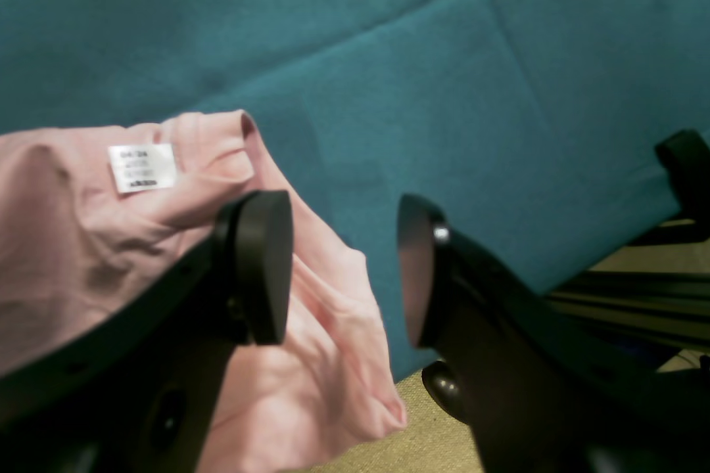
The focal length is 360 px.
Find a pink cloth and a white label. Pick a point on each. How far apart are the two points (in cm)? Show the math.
Pink cloth: at (44, 247), depth ≈ 13.2 cm
White label: at (144, 166), depth ≈ 14.0 cm
Gap in the image plane ≈ 4.6 cm
Depth gap = 14.0 − 13.2 = 0.8 cm
Straight-line distance = √(gap in the image plane² + depth gap²) = √(4.6² + 0.8²) = 4.7 cm
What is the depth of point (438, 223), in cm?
8.7
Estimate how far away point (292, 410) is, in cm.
16.5
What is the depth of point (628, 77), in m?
0.213
